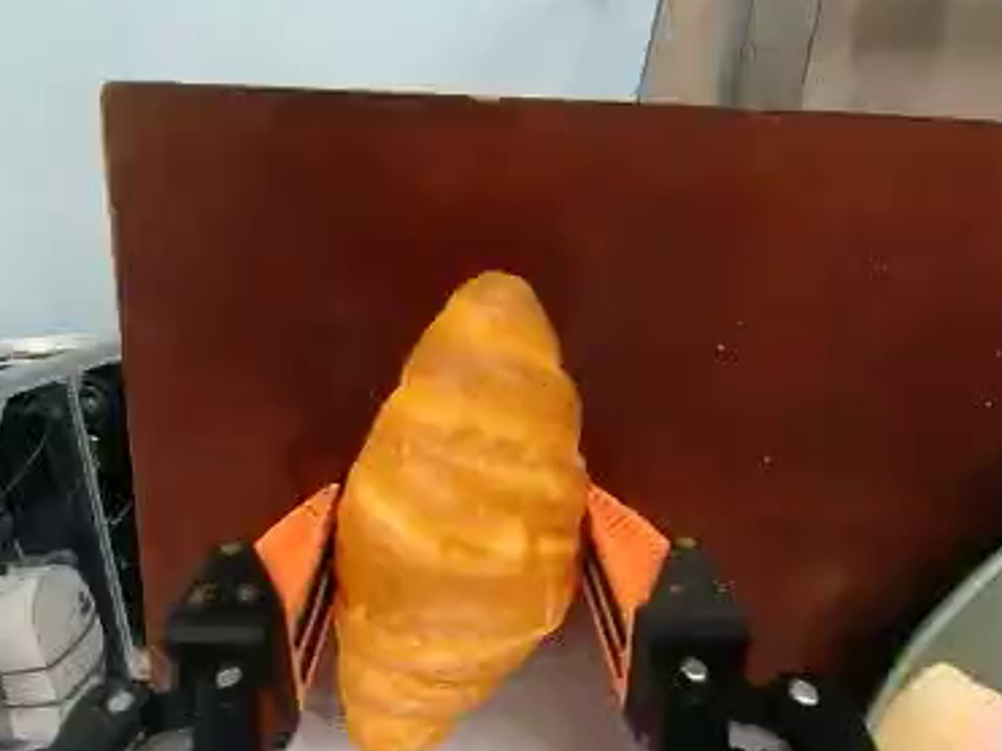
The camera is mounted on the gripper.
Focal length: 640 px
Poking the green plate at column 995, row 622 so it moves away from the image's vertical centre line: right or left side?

left

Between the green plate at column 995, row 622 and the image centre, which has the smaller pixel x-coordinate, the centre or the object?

the centre

